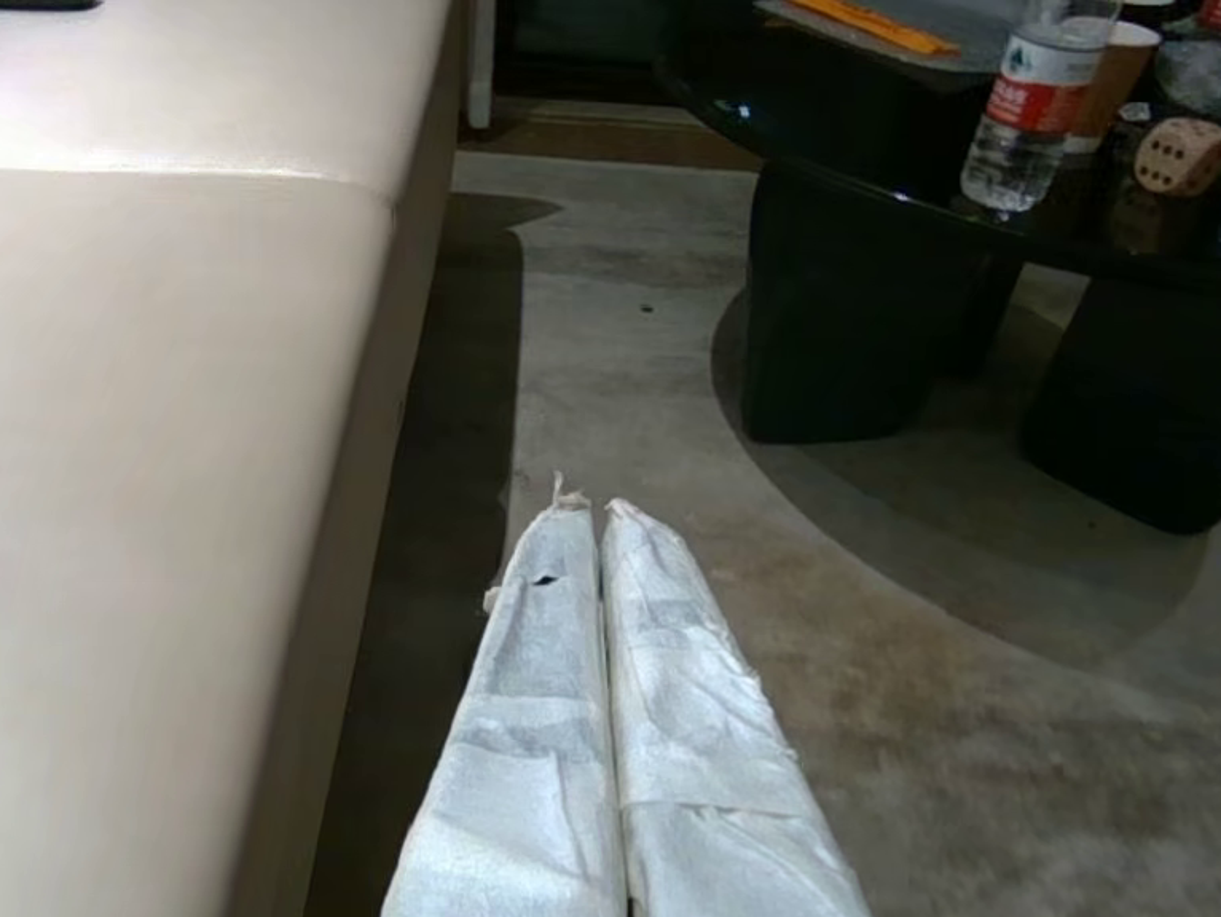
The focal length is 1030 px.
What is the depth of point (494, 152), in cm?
204.4
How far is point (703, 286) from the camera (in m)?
1.651
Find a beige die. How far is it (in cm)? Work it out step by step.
Pixel: (1186, 149)
Endpoints: (1175, 196), (1189, 118)
Apparent size = √((1189 - 1175)² + (196 - 118)²) = 79 px
Physical size ≈ 6.2 cm
Depth = focal length × physical size / apparent size = 1030 × 6.2 / 79 = 80.8 cm
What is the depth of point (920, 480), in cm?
129.5
